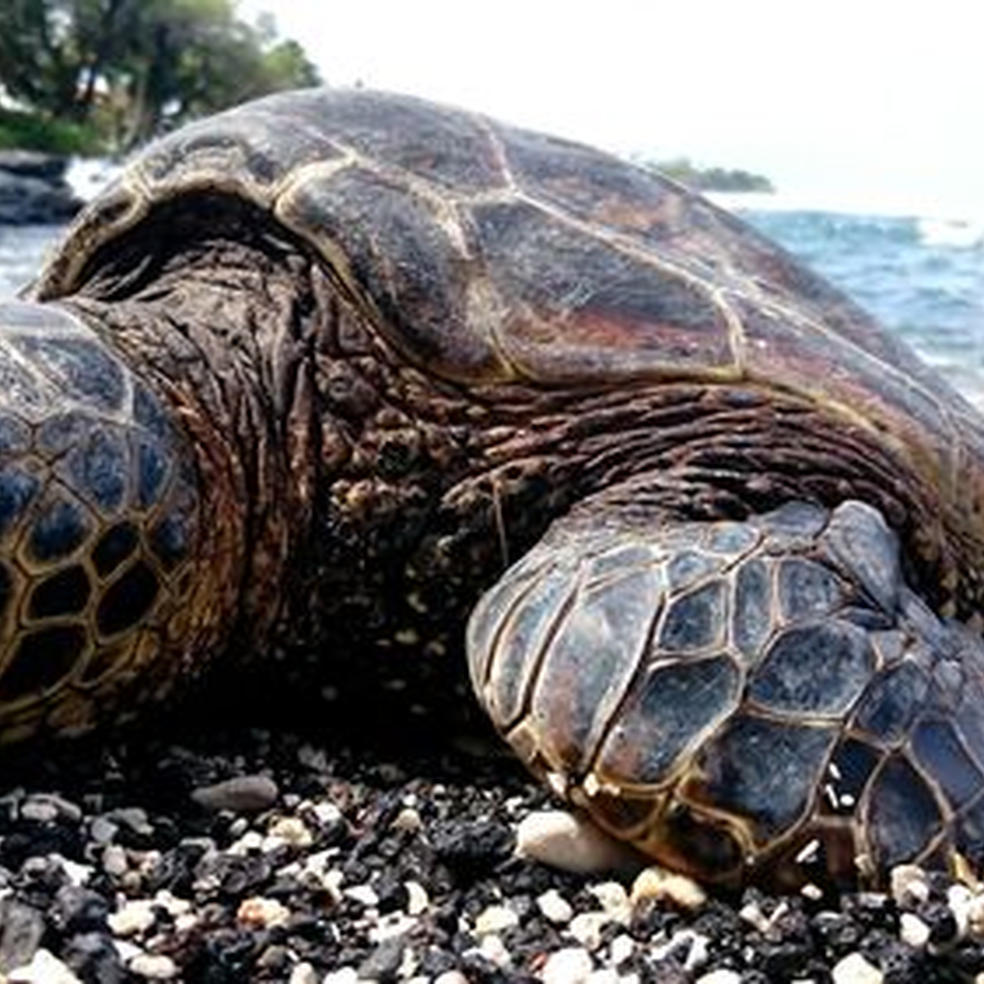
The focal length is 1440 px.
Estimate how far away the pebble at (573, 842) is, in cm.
31.2
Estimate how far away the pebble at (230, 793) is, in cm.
35.3
